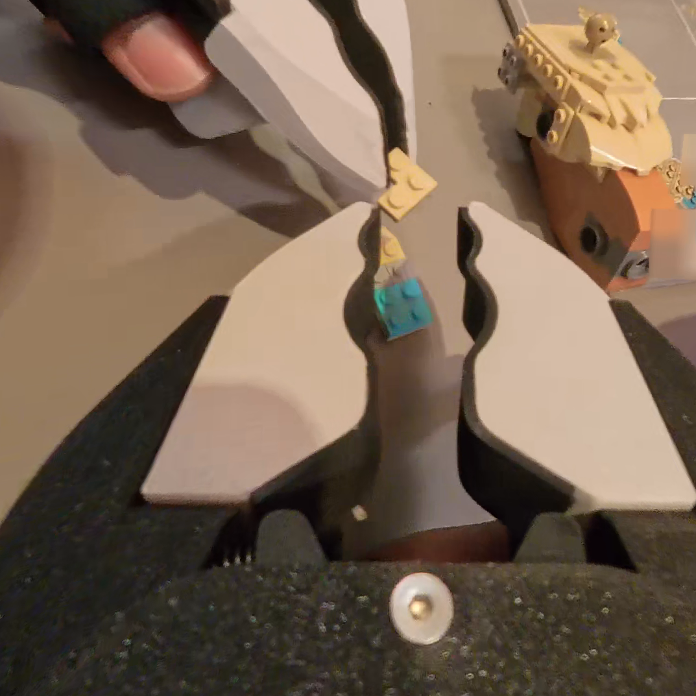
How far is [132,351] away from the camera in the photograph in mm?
168

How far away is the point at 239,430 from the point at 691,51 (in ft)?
0.98

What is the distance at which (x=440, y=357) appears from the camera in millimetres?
175

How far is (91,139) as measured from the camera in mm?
187

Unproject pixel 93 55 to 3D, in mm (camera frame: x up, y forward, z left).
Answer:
(113, 197, 96)

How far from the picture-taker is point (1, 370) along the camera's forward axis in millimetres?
164

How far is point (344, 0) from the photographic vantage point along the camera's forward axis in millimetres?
126

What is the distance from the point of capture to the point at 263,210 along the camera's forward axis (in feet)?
0.61

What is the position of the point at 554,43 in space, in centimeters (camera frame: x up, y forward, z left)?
(10.8, 16.1, -7.4)

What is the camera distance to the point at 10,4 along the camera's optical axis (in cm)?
20.0

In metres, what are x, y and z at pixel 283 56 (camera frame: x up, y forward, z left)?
(0.067, 0.111, 0.014)

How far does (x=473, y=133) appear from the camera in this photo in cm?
20.5

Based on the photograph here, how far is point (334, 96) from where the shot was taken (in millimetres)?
119
